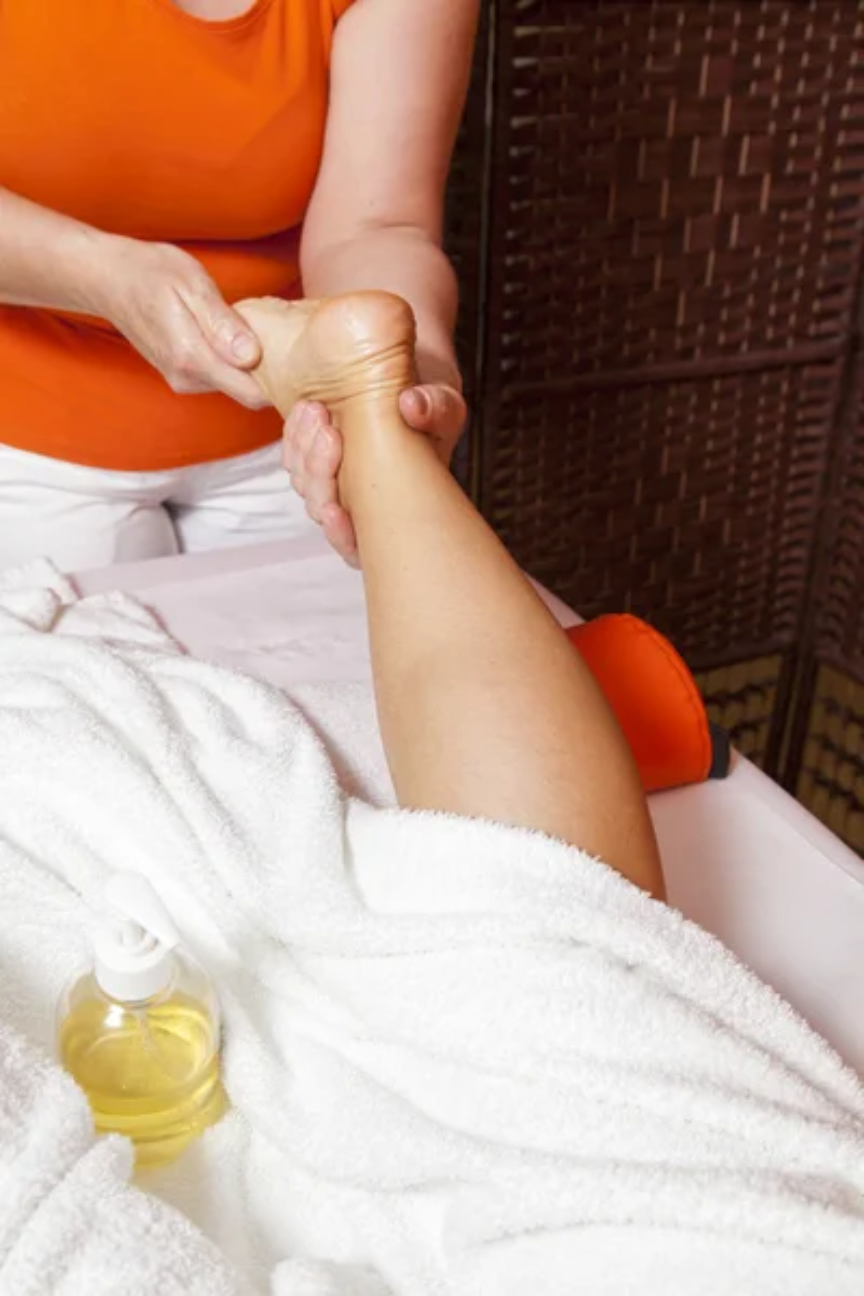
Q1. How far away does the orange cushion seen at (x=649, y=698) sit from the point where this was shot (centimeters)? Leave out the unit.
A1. 147.0

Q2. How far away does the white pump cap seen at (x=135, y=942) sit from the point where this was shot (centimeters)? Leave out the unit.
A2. 110.4

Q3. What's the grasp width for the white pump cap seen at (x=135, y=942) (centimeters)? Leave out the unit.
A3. 4.7

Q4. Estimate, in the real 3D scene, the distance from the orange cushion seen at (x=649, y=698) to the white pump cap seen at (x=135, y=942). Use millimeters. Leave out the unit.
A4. 510

